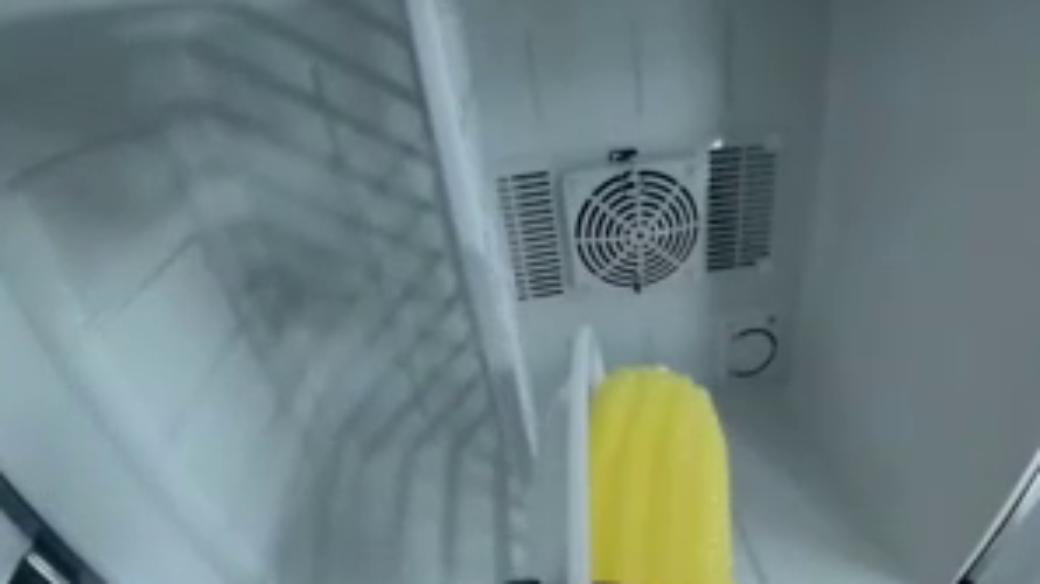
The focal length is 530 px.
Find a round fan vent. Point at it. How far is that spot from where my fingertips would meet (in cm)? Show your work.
Where the fingertips would meet: at (617, 572), depth ≈ 11.0 cm
Round fan vent: at (635, 232), depth ≈ 33.3 cm
Forward = object depth − fingertip depth = 33.3 − 11.0 = 22.3 cm
Right of the fingertips ≈ 2.7 cm
Down from the fingertips ≈ -11.6 cm
Straight-line distance = √(forward² + right² + down²) = √(22.3² + 2.7² + (-11.6)²) = 25.3 cm
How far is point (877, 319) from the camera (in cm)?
30.6
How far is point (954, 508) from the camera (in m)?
0.256
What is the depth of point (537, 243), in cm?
33.4
